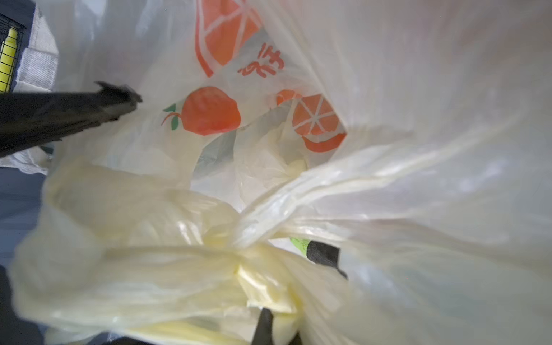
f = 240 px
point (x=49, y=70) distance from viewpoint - 28.8 cm
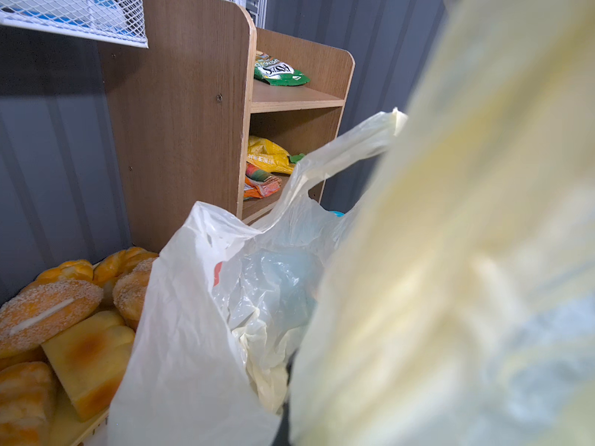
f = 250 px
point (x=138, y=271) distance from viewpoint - 37.7 cm
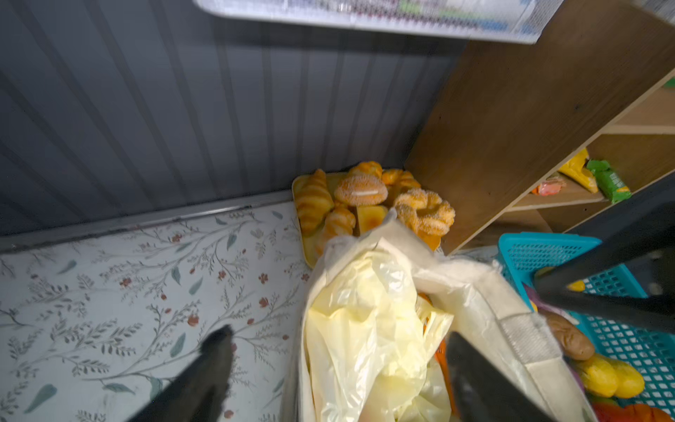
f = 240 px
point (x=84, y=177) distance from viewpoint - 37.4 cm
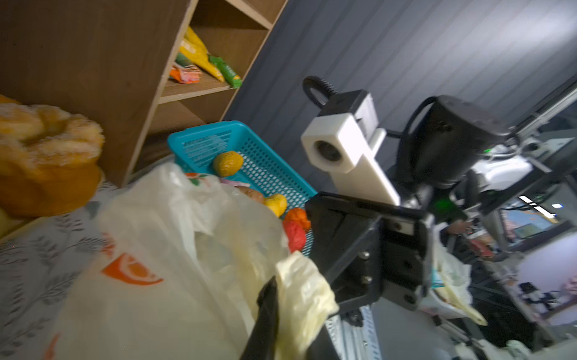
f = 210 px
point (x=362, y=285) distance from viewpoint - 16.1 cm
